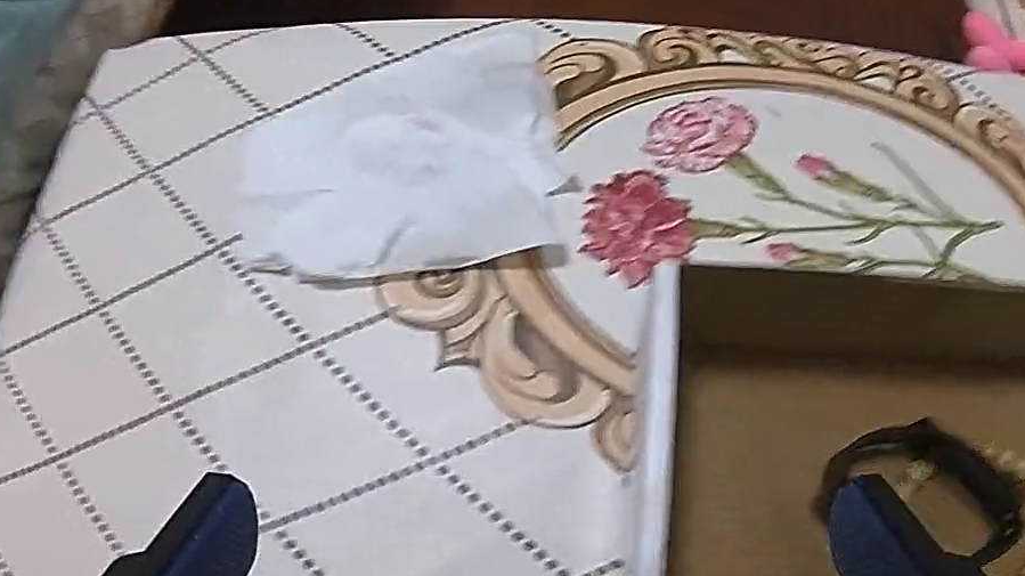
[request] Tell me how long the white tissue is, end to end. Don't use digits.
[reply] five inches
